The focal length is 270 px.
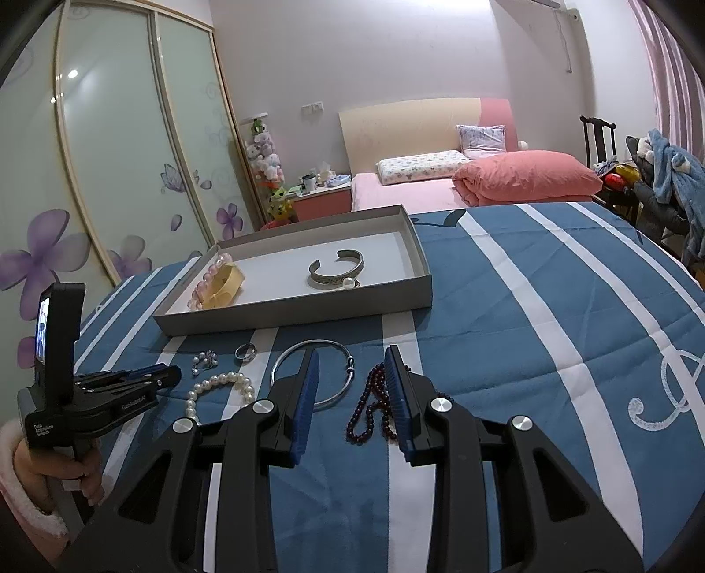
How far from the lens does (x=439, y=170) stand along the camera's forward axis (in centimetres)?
163.0

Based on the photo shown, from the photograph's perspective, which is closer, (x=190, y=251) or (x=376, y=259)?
(x=376, y=259)

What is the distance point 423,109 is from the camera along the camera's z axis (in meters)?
1.766

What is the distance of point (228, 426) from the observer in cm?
7.2

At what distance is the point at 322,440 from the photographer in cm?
15.8

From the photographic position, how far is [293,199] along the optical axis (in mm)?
1951

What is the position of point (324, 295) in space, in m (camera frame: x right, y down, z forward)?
(-0.025, 0.009, 0.238)

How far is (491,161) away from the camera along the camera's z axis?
1.069 meters

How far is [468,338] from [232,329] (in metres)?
0.233

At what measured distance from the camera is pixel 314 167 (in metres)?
2.133

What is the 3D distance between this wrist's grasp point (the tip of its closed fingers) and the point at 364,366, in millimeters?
81

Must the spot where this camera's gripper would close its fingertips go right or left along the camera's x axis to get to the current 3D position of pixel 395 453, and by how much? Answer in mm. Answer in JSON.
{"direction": "right", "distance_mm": 25}

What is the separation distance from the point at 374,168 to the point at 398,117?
0.477 metres

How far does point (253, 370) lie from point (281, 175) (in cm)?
212.2

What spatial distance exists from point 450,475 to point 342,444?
0.399ft

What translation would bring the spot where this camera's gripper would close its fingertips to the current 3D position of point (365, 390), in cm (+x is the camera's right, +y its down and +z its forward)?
(0.8, 3.8, 5.5)

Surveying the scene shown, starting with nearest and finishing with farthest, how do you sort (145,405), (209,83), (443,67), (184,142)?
1. (145,405)
2. (184,142)
3. (209,83)
4. (443,67)

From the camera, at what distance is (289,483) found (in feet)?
0.438

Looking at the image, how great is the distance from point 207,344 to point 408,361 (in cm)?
21.3

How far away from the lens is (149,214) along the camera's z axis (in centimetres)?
105.3

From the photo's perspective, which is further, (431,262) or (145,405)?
(431,262)

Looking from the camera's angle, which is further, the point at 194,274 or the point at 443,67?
the point at 443,67

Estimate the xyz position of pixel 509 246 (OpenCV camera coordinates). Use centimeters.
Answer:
(19.9, -5.0, 30.3)

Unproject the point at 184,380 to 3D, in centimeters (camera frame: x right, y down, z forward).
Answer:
(-16.8, 9.5, 22.3)

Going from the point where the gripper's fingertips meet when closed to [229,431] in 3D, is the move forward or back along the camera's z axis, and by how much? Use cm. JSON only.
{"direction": "back", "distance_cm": 6.5}

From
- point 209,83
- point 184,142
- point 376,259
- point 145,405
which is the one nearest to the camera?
point 145,405
